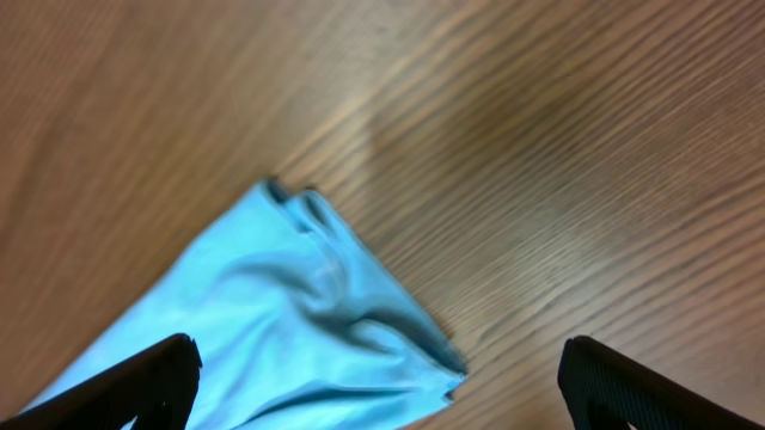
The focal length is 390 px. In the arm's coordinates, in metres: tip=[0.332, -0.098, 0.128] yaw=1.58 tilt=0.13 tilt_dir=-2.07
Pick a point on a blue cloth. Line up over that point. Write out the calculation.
Blue cloth: at (328, 354)
Spot straight below the gripper: (407, 187)
Error right in the image ≈ -0.049 m
Error up in the image ≈ -0.113 m
Image right, in the arm's axes = (cos(yaw), sin(yaw)) = (cos(1.58), sin(1.58)) = (-0.009, 1.000)
Image up, in the arm's axes = (-sin(yaw), cos(yaw)) = (-1.000, -0.009)
Move = error right · image right + error up · image up = -0.049 · (-0.009, 1.000) + (-0.113) · (-1.000, -0.009) = (0.113, -0.048) m
Goal = tip + move = (0.332, -0.098) + (0.113, -0.048) = (0.445, -0.146) m
Length of the move = √(0.113² + (-0.048)²) = 0.123 m
Already lined up (within 0.02 m)? 0.123 ≥ 0.02, so no
